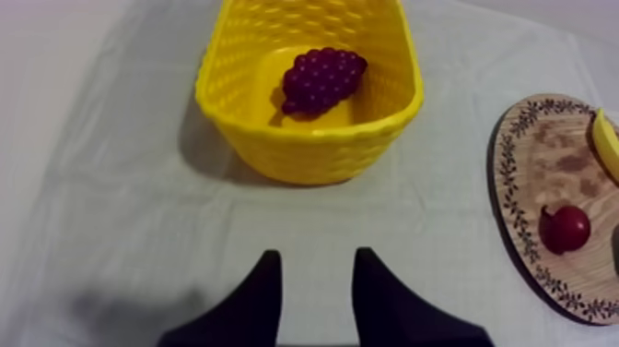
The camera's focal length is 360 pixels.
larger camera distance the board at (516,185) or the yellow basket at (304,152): the board
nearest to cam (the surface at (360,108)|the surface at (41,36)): the surface at (360,108)
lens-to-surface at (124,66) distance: 443 millimetres
